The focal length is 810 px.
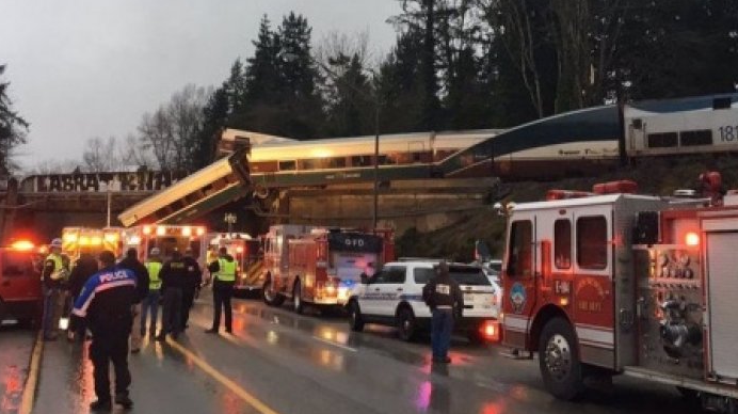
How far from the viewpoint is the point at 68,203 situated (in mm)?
57988

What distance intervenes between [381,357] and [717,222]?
745 cm

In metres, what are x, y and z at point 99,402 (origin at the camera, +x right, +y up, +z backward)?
(-2.98, -2.16, -9.00)

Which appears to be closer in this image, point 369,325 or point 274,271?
point 369,325

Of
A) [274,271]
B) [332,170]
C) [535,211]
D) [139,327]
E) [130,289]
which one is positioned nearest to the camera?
[130,289]

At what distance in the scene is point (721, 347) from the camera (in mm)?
7954

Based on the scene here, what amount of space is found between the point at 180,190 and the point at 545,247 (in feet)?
126

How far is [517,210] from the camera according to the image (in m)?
11.5

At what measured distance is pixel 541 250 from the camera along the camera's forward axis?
35.4ft

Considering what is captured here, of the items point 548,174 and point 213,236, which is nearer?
point 213,236

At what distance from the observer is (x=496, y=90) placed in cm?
6227

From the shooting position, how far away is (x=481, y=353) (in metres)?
15.5

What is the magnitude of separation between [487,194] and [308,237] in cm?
1787

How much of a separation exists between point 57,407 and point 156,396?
118cm

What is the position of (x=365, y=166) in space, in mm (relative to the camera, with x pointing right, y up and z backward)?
(-202, 2173, -44121)

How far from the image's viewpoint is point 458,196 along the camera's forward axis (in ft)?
140

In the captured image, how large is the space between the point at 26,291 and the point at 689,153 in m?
26.0

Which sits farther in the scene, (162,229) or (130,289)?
(162,229)

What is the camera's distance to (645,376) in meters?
8.90

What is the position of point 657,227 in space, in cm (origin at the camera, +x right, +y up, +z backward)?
(320, -23, -901)

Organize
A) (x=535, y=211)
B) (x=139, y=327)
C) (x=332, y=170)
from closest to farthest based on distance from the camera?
(x=535, y=211) < (x=139, y=327) < (x=332, y=170)

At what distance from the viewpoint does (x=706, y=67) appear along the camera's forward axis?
1919 inches

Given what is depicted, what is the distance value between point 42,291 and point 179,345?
13.6 ft
